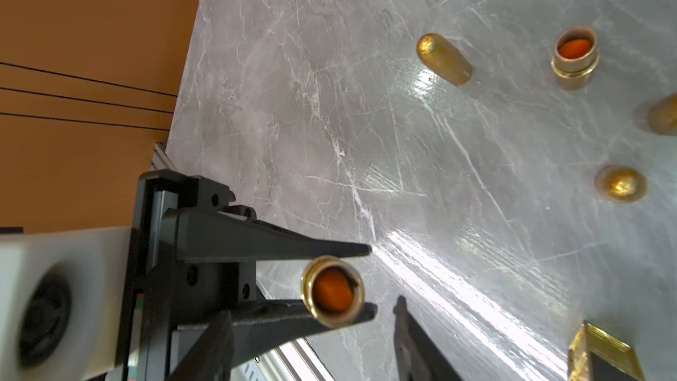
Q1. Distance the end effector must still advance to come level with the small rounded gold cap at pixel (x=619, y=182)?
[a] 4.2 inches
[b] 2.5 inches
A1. [b] 2.5 inches

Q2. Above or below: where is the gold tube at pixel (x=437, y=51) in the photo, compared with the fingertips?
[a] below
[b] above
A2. [b] above

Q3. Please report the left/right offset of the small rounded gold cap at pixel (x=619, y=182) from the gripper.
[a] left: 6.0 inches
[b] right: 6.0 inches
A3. [b] right: 6.0 inches

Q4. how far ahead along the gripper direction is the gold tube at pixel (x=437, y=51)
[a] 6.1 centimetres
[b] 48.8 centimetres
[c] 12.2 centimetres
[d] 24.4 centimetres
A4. [c] 12.2 centimetres

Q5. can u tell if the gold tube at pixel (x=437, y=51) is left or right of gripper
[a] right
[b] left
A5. [a] right

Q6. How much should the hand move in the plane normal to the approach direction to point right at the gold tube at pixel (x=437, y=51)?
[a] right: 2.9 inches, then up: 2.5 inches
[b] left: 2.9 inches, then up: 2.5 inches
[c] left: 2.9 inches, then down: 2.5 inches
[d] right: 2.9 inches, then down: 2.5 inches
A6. [a] right: 2.9 inches, then up: 2.5 inches

